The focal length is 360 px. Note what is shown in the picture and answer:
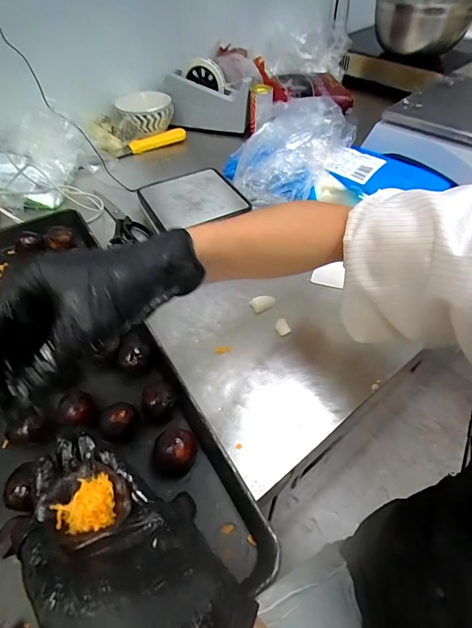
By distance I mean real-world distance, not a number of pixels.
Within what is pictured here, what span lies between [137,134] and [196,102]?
0.15 metres

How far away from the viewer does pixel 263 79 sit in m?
0.79

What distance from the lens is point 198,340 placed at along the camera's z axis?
462 millimetres

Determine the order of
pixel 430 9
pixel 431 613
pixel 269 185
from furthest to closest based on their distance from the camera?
1. pixel 430 9
2. pixel 269 185
3. pixel 431 613

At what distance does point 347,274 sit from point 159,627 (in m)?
0.29

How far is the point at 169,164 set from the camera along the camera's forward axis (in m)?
0.80

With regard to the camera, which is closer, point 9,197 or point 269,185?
point 269,185

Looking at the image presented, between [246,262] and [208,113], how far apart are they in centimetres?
66.2

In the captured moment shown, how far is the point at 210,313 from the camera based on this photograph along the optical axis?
487mm

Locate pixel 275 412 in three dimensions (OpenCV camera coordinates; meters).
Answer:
(0.062, 0.155, 0.566)

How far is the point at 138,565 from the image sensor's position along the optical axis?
20.1 centimetres

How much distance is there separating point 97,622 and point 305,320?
374mm

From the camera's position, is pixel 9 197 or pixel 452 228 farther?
pixel 9 197

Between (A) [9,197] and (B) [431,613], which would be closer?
(B) [431,613]

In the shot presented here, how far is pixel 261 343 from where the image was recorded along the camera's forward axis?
457 millimetres

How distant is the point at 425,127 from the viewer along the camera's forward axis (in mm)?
590

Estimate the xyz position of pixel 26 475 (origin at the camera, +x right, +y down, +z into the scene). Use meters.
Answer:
(-0.190, 0.146, 0.325)

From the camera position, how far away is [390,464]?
1.08 meters

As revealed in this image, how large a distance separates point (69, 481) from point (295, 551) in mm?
898

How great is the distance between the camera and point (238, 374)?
0.43 m

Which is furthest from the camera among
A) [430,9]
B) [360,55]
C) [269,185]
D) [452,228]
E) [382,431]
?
[382,431]

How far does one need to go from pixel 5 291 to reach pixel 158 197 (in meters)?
0.41

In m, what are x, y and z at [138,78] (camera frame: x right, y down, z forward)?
(-0.294, -0.710, 1.080)
